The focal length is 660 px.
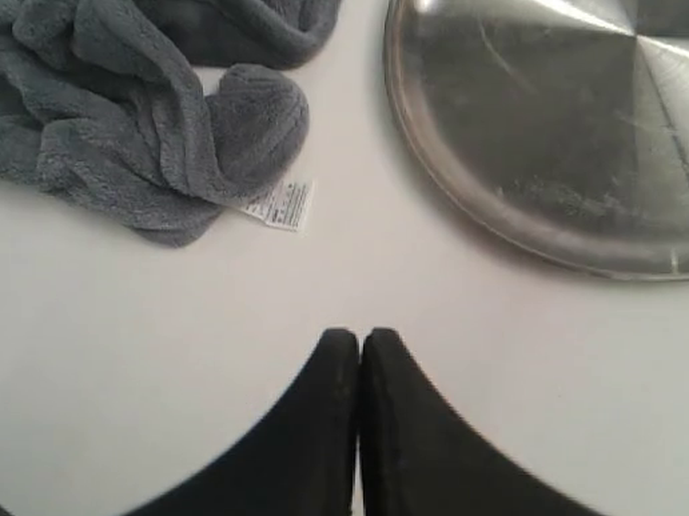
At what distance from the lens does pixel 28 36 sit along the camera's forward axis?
14.61 inches

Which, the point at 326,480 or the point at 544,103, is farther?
the point at 544,103

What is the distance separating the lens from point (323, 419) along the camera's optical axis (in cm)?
8.4

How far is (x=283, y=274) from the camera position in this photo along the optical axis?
0.371m

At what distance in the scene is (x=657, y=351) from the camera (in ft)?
1.018

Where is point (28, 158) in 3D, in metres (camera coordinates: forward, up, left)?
(0.388, 0.059, 0.185)

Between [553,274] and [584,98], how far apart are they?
3.65 inches

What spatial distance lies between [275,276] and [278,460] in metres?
0.301

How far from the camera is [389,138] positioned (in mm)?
367

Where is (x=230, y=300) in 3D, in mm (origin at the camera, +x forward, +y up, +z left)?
(378, -24, 65)

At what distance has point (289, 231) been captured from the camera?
37.5cm

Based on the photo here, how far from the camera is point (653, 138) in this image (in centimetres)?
32.3

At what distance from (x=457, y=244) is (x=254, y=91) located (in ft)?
0.466

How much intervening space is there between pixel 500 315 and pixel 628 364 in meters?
0.062

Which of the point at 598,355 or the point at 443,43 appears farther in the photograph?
the point at 443,43

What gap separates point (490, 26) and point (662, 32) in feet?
0.284

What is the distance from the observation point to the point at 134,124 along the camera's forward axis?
15.12 inches

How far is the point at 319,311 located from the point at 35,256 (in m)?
0.194

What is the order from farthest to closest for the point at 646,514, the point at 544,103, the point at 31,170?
the point at 31,170 > the point at 544,103 > the point at 646,514

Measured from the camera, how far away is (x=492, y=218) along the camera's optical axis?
1.108 ft

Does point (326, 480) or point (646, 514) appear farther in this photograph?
point (646, 514)

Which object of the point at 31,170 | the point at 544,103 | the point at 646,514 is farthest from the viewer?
the point at 31,170

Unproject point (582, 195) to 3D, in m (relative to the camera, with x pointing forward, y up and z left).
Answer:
(0.328, 0.031, -0.119)
